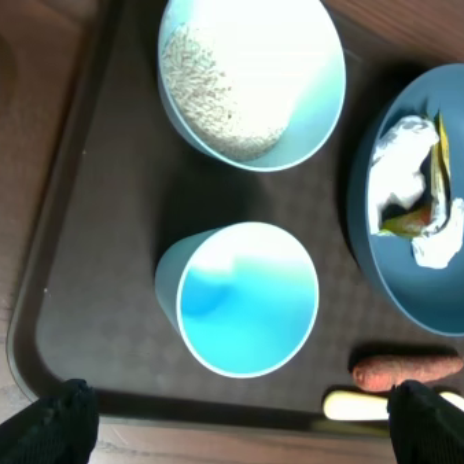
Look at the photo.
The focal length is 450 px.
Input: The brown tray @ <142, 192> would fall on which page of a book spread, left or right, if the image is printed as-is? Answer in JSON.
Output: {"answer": "left"}
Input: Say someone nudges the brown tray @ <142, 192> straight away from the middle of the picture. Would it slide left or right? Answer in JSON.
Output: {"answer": "left"}
